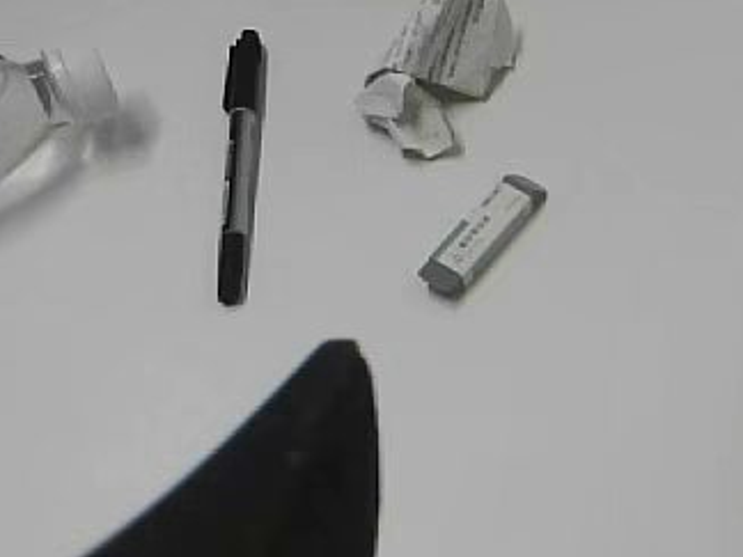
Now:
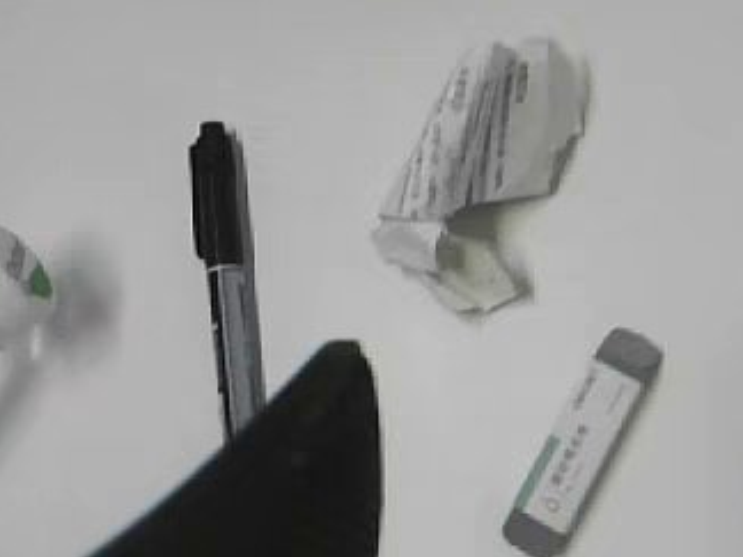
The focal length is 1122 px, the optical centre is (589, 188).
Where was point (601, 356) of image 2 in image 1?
[505, 181]
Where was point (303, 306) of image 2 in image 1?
[294, 144]
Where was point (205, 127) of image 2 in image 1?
[244, 33]
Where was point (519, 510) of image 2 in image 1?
[433, 259]
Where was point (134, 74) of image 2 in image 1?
[193, 4]
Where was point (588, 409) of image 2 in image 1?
[491, 207]
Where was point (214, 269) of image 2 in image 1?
[237, 109]
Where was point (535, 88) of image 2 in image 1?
[486, 17]
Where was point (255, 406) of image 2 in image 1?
[248, 196]
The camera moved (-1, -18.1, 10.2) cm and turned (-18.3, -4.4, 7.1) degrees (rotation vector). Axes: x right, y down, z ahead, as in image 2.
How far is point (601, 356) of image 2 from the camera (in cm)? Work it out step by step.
Same point in image 1: (505, 181)
Lens distortion: small
Corrected for the turn = (505, 181) rotated by (18.3, 4.4, -7.1) degrees = (566, -184)
Shift in y = -184 - 356 = -540 px
Pixels from centre = -184 - 188 = -372 px
Depth = (focal length × move down - pixels from centre × move ahead) / shift = (1122 × (-18.1) - (-372) × 10.2) / (-540) = (-20308.2 - (-3794.4)) / (-540) = -16513.8 / (-540) = 30.6 cm
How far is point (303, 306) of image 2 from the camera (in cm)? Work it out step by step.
Same point in image 1: (294, 144)
Lens distortion: small
Corrected for the turn = (294, 144) rotated by (18.3, 4.4, -7.1) degrees = (344, -193)
Shift in y = -193 - 306 = -499 px
Pixels from centre = -193 - 188 = -381 px
Depth = (focal length × move down - pixels from centre × move ahead) / shift = (1122 × (-18.1) - (-381) × 10.2) / (-499) = (-20308.2 - (-3886.2)) / (-499) = -16422 / (-499) = 32.9 cm
